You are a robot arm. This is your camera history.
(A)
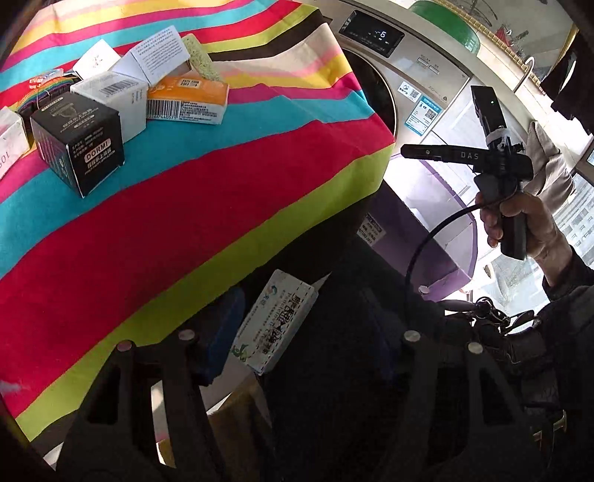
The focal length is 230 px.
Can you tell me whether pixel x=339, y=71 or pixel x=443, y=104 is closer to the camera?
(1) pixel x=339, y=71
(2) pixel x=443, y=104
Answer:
(1)
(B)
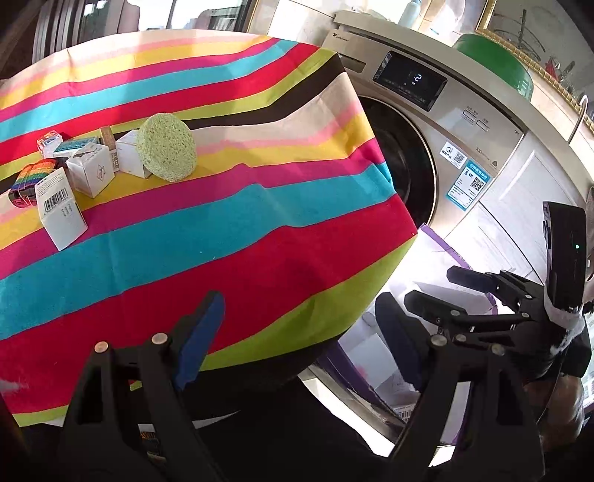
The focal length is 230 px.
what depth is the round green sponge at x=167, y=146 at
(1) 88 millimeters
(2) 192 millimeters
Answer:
(2)
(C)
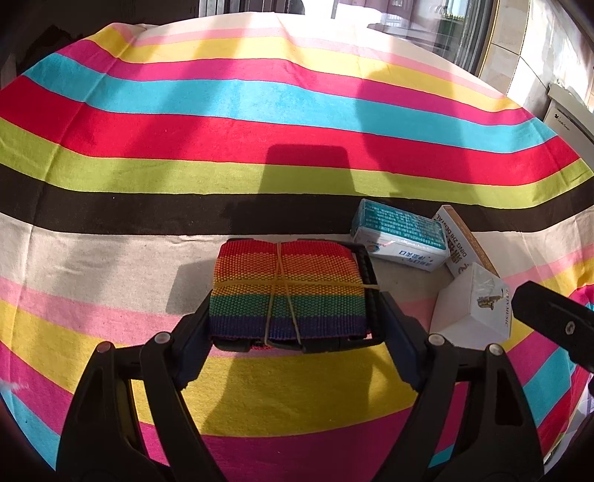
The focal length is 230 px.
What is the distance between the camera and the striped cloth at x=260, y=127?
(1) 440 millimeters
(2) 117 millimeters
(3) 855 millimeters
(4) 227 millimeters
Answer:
(4)
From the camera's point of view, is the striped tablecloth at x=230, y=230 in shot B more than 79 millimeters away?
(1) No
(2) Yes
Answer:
(2)
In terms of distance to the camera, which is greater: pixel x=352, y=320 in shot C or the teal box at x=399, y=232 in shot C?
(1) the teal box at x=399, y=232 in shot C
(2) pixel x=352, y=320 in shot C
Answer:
(1)
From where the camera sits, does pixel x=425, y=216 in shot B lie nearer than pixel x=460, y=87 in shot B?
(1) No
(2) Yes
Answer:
(1)
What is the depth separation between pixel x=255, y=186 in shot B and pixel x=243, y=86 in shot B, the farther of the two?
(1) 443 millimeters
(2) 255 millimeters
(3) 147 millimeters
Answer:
(3)
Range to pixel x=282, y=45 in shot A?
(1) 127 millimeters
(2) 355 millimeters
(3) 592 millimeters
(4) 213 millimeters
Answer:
(2)
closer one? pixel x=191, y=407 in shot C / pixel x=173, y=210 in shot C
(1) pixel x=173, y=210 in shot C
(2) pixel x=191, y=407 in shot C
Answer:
(2)
